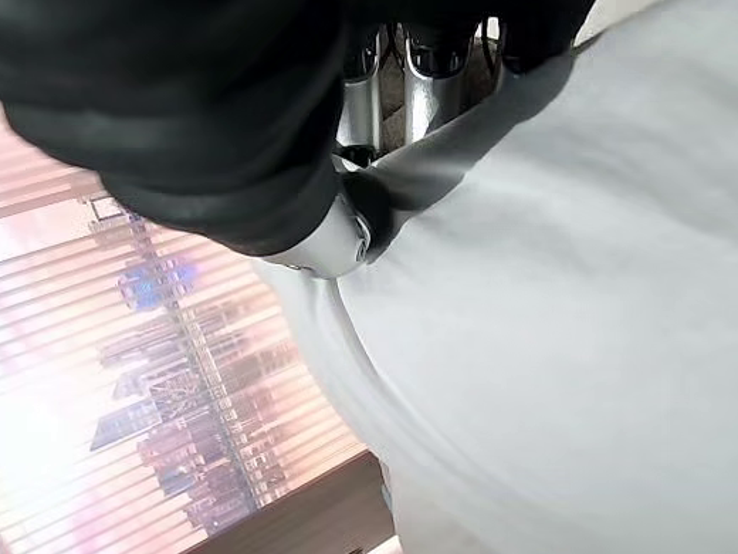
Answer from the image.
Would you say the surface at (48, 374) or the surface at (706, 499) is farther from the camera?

the surface at (48, 374)

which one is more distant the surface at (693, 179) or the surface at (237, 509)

the surface at (237, 509)

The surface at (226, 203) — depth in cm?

7 cm

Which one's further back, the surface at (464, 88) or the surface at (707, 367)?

the surface at (464, 88)

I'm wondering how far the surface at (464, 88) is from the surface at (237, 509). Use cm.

117 cm

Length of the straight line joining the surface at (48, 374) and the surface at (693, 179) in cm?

114 cm

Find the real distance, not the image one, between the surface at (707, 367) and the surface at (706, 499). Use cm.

3 cm

